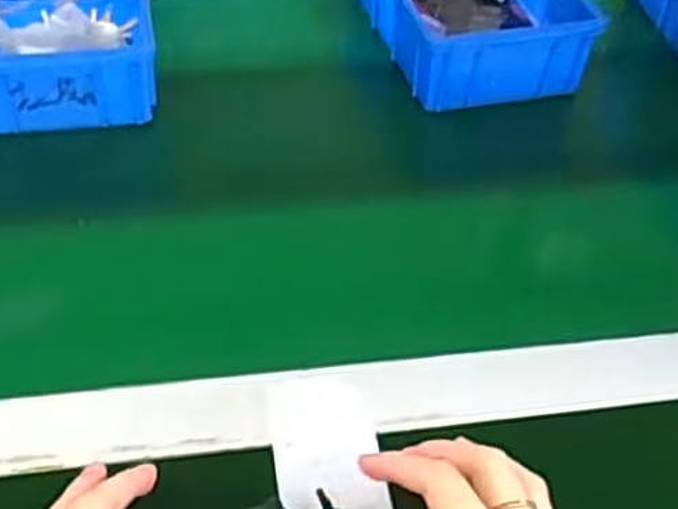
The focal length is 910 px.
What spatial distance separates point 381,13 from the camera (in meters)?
0.69

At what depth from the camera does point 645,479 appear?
44.8 centimetres

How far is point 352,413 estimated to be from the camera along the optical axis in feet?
1.48

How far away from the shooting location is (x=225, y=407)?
45.3cm

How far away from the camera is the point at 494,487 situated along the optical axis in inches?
14.20

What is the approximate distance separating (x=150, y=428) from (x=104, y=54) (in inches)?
10.10

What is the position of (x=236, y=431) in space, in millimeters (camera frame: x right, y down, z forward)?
(-50, 85, 442)

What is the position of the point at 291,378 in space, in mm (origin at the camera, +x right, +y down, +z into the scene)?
(-24, 63, 468)

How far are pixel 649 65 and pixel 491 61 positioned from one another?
0.20 metres

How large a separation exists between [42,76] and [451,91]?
27.2cm

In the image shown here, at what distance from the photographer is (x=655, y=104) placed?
0.76 meters

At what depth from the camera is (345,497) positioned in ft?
1.39

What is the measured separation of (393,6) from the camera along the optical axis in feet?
2.17

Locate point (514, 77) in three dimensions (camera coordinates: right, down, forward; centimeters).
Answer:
(12.4, -12.5, 64.3)

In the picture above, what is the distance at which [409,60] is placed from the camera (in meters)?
0.66
